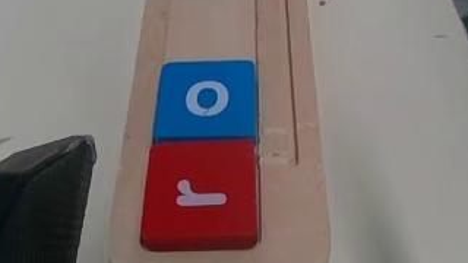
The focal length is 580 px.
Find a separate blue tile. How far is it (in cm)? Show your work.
Pixel: (206, 100)
Endpoints: (158, 101), (256, 99)
Span in pixels = √((256 - 158)² + (101 - 99)²) = 98 px
Actual span ≈ 3.1 cm
Depth = focal length · actual span / span in pixels = 580 · 3.1 / 98 = 18.3 cm
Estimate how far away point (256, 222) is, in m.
0.15
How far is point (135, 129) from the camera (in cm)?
18.3
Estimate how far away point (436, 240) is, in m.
0.16
